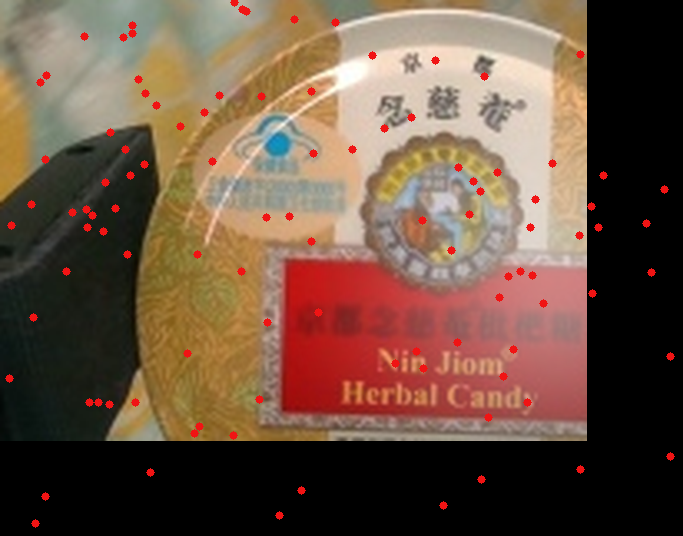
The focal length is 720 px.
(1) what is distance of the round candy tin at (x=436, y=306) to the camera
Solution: 7.3 centimeters
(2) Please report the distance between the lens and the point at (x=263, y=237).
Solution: 7.6 centimeters
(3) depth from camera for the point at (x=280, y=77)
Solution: 7.7 centimeters
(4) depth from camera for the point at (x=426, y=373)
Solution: 7.3 centimeters
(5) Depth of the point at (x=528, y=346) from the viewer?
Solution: 7.2 centimeters
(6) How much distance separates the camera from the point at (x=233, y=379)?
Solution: 7.6 centimeters
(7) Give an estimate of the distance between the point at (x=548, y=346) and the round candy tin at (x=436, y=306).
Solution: 1.2 centimeters
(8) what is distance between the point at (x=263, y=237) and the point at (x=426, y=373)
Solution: 2.2 centimeters
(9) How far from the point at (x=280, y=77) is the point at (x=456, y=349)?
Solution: 3.4 centimeters
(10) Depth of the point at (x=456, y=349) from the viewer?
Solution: 7.3 centimeters
